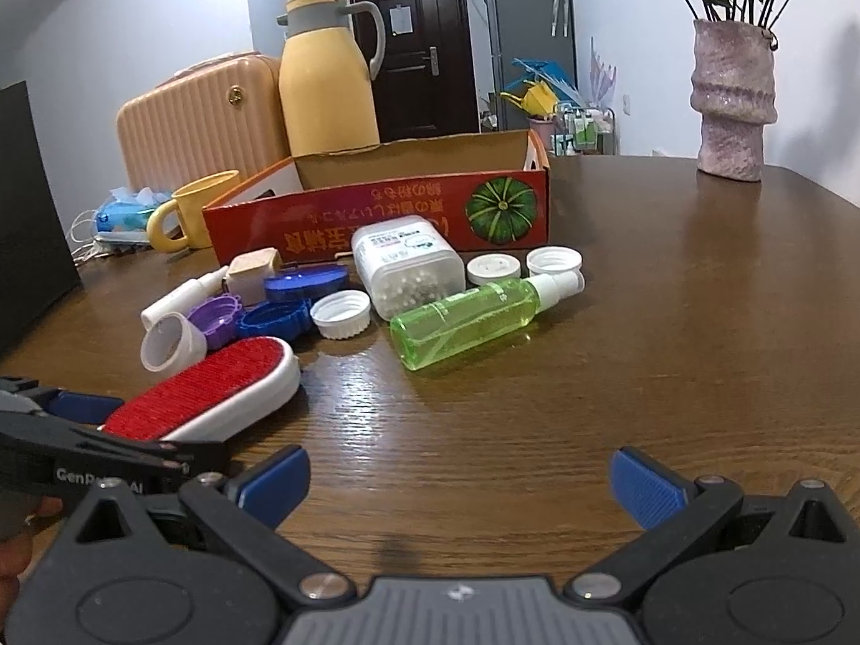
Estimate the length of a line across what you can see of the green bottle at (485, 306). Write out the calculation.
Physical size ≈ 3.1 cm
Edge pixels: (478, 288), (498, 336)
Apparent size = sqrt((498 - 478)^2 + (336 - 288)^2) = 52 px
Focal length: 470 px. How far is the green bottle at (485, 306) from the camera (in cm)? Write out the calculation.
Distance = focal length * physical size / apparent size = 470 * 3.1 / 52 = 28.0 cm
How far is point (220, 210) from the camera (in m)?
0.39
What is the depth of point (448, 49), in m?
4.04
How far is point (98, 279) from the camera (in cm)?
50.7
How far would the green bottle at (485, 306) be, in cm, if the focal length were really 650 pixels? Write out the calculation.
Distance = focal length * physical size / apparent size = 650 * 3.1 / 52 = 38.8 cm
